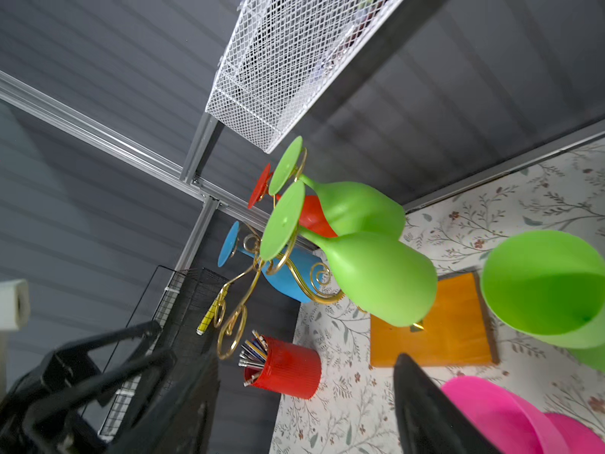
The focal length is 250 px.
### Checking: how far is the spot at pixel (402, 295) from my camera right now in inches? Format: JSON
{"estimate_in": 9.7}

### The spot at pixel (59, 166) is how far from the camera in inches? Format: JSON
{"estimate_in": 24.1}

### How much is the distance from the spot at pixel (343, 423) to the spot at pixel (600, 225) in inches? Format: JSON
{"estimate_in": 19.8}

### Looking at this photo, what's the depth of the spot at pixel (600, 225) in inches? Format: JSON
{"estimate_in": 12.1}

